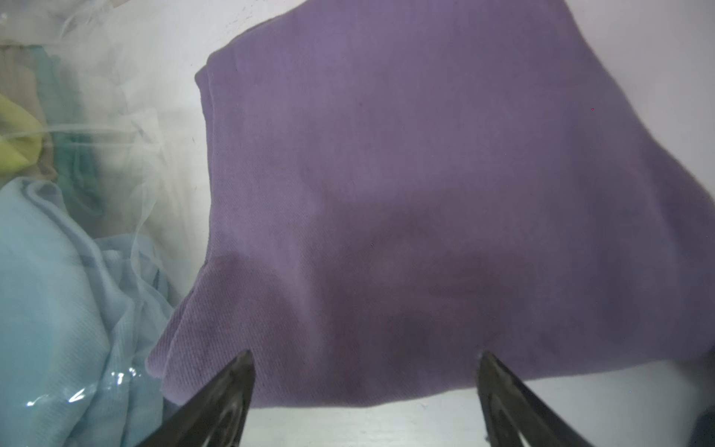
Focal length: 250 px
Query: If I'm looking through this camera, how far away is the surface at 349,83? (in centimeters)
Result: 16.5
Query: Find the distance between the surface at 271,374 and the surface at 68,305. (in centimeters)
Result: 14.2
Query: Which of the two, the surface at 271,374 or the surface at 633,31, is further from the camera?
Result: surface at 633,31
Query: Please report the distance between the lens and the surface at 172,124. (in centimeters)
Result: 25.3
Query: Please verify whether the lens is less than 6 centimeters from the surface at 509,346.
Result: No.
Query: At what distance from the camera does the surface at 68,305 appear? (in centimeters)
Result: 15.4
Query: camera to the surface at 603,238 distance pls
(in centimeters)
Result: 11.2
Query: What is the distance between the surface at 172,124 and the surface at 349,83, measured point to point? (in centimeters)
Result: 20.3
